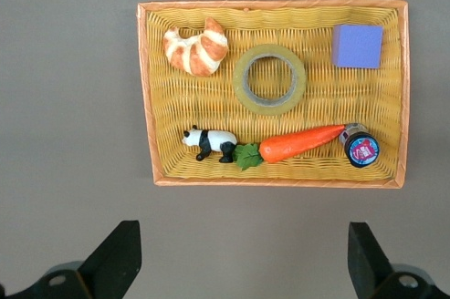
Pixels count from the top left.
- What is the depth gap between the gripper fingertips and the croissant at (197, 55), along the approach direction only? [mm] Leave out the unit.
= 387
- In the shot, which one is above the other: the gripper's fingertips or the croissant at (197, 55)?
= the croissant at (197, 55)
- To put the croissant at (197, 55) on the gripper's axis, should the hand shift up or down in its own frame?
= up
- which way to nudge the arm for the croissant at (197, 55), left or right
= left
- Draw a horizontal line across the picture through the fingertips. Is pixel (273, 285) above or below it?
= below
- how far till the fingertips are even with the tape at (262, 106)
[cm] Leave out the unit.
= 39.4
